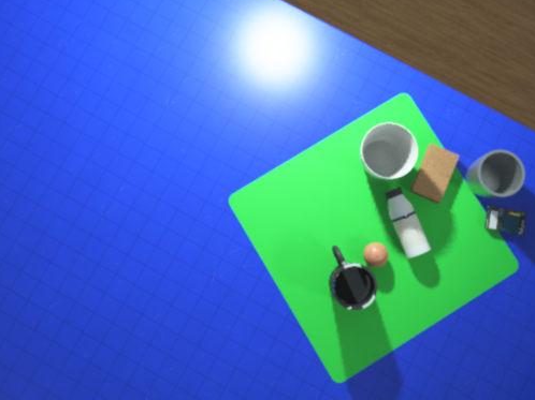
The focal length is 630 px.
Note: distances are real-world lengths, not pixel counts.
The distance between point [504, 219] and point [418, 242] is 164 mm.
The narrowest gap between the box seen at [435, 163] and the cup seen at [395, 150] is 32 mm.
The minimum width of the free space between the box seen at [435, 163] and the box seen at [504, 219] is 83 mm.
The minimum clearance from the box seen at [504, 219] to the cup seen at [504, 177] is 15 mm.
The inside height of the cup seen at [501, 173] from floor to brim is 87 mm.
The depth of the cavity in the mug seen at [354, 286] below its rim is 88 mm.
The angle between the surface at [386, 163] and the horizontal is 0°.
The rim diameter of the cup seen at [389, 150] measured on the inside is 90 mm.
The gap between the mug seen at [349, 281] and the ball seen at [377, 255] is 9 mm.
